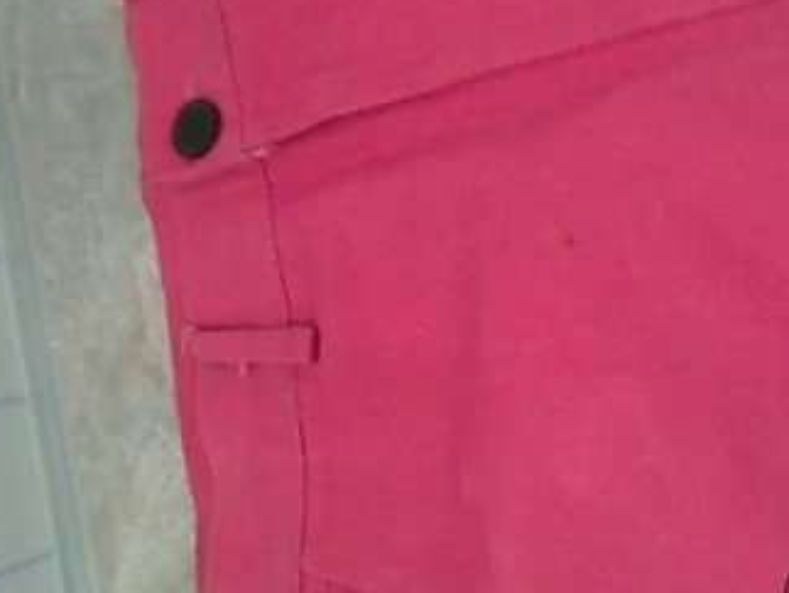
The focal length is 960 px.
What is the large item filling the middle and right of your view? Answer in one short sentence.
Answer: It is a pink garment with a waistband, probably a pair of trousers.
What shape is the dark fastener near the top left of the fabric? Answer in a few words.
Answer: Round, slightly oval.
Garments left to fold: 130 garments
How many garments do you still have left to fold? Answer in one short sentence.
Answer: I have 130 garments left to fold.
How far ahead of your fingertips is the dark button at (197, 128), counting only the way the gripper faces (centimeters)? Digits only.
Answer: 24.7
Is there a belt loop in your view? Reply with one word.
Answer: Yes
